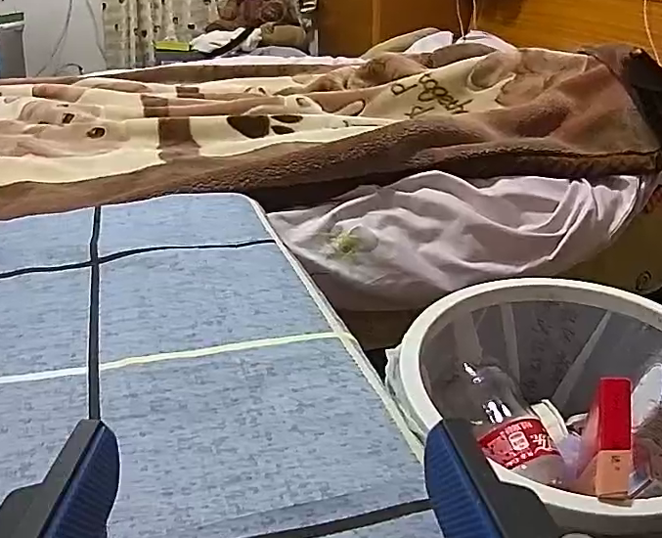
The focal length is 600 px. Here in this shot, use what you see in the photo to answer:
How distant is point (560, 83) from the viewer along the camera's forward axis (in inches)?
41.02

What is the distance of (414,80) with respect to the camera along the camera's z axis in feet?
3.886

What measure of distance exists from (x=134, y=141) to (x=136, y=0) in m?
1.845

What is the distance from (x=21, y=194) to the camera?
777mm

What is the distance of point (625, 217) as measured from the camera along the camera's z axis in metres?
0.851

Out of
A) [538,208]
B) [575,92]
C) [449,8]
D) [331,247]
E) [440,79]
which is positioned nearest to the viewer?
[331,247]

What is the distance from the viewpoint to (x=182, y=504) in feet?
0.856

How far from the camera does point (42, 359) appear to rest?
35.7 centimetres

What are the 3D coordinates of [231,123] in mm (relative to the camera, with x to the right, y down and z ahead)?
(-181, -268, 1076)

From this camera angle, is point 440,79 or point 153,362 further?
point 440,79

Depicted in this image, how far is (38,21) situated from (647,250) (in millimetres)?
2701

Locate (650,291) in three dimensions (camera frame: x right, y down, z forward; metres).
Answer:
(0.580, 0.038, 0.979)

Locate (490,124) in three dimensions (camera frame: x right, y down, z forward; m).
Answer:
(0.268, -0.238, 0.959)

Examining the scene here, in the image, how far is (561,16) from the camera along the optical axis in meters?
1.718

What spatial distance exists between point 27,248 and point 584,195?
2.466 ft

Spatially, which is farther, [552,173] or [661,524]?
[552,173]

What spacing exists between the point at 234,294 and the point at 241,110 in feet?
2.635

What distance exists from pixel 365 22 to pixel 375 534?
228.5 cm

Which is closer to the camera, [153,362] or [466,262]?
[153,362]

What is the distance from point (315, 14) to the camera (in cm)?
273.6

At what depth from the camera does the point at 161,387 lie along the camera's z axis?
1.106ft

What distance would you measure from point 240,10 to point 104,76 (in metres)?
1.139

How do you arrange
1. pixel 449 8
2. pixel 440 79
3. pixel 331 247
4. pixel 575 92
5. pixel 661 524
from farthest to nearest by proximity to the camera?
pixel 449 8 > pixel 440 79 > pixel 575 92 > pixel 331 247 > pixel 661 524
